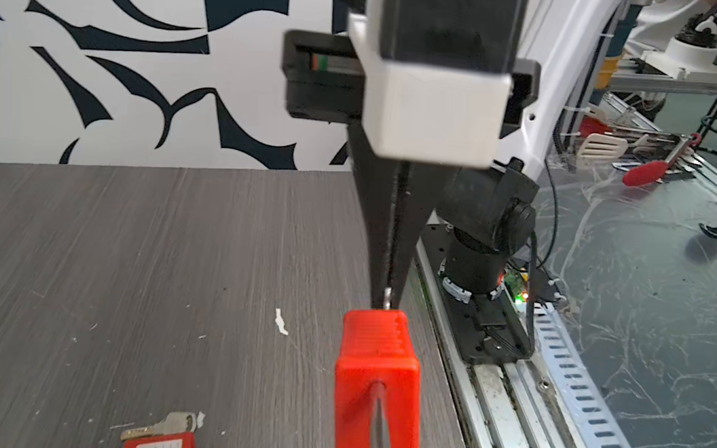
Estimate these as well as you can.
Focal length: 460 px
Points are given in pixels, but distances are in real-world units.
The spot at 246,226 and the spot at 381,107 sit about 47.6 centimetres from each other.
The spot at 417,115 and the spot at 583,413 sit about 37.6 centimetres from each other.
The spot at 165,115 and the spot at 244,220 sit about 23.4 centimetres from each other.
Measured from the camera, the spot at 417,115 is 10.5 centimetres away.
Of the spot at 165,115 and the spot at 244,220, the one with the larger depth is the spot at 165,115.
In terms of distance to the camera, between the spot at 583,413 and the spot at 381,107 the larger belongs to the spot at 583,413.
